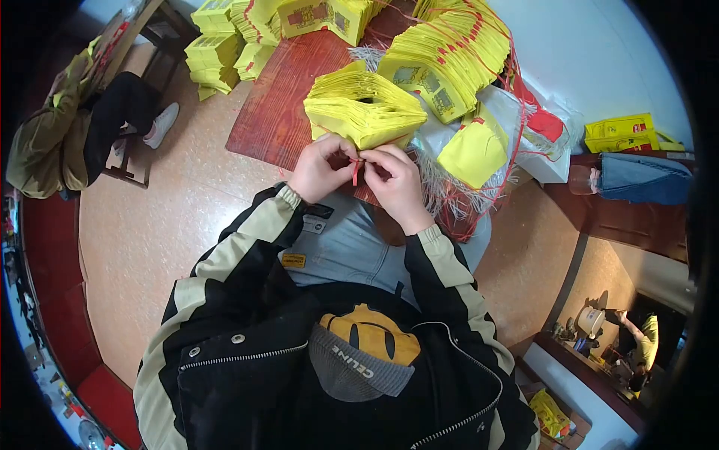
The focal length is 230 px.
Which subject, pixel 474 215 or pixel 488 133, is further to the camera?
pixel 474 215

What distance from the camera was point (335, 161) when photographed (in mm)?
368

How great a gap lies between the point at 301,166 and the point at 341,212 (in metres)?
0.150

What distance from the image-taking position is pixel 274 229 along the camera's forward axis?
32.7 centimetres

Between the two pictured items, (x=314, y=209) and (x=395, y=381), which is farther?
(x=314, y=209)

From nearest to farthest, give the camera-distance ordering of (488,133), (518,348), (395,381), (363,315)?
(395,381), (363,315), (488,133), (518,348)

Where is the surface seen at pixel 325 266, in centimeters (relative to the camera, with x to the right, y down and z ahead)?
(-5.4, 7.8, 44.4)

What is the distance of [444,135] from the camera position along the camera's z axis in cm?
45.6

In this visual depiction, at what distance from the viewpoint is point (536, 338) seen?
1.032 meters

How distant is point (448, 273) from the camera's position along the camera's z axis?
339 mm

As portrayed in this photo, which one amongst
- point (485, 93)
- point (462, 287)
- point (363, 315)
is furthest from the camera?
point (485, 93)

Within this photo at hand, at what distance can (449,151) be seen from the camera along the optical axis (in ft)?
1.456

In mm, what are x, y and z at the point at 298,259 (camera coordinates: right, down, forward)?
(-109, 64, 448)

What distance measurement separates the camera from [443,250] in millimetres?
352

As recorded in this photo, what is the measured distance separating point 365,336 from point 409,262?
0.569 feet

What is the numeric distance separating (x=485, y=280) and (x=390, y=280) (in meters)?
0.826

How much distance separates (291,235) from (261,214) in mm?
58

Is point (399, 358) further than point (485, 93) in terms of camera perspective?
No

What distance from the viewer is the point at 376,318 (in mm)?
308

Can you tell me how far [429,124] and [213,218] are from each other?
3.003ft

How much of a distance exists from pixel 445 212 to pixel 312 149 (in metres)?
0.315

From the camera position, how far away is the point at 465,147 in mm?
426

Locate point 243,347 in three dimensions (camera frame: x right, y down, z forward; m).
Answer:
(-0.098, 0.108, 0.168)
